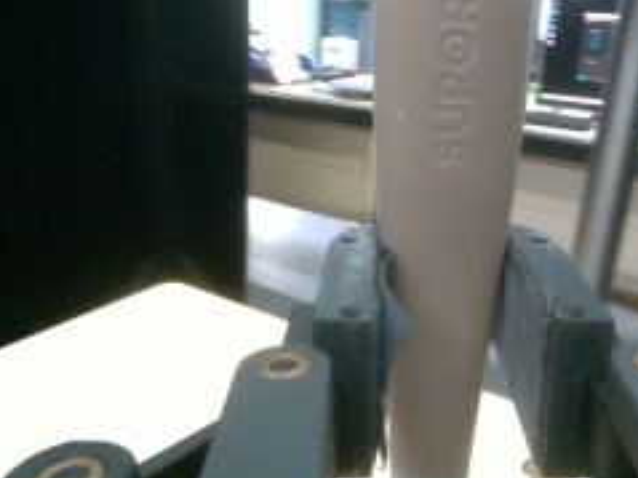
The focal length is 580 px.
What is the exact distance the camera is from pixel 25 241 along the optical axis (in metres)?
1.433

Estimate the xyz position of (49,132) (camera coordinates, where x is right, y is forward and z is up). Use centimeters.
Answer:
(-61.9, 142.1, 24.9)

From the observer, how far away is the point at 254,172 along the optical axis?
2.128 meters

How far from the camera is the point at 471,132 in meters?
0.083

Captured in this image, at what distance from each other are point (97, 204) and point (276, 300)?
76.2cm

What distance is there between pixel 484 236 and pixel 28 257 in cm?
152.6

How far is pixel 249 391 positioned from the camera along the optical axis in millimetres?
67

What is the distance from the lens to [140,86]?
1.531m

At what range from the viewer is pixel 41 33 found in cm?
136.0

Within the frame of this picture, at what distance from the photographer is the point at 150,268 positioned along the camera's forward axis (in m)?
1.678

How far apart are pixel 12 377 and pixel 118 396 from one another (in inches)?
4.46

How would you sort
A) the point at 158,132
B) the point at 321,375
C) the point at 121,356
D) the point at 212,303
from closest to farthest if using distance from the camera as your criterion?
the point at 321,375 → the point at 121,356 → the point at 212,303 → the point at 158,132

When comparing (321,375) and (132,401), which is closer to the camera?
(321,375)

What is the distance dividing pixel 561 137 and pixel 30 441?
1258 millimetres

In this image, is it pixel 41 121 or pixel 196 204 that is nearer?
pixel 41 121

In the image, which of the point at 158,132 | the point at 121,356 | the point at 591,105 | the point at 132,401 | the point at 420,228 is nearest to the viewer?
the point at 420,228

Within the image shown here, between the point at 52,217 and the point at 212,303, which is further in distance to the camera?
the point at 52,217

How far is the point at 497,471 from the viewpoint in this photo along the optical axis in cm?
47.0

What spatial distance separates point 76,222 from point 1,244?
0.581 feet

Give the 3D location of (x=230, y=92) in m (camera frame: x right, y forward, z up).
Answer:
(-0.216, 1.494, 0.371)

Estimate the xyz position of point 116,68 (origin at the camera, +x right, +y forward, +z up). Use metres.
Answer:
(-0.500, 1.509, 0.428)

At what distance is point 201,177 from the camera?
162.5 centimetres

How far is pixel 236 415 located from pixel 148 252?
1688 millimetres
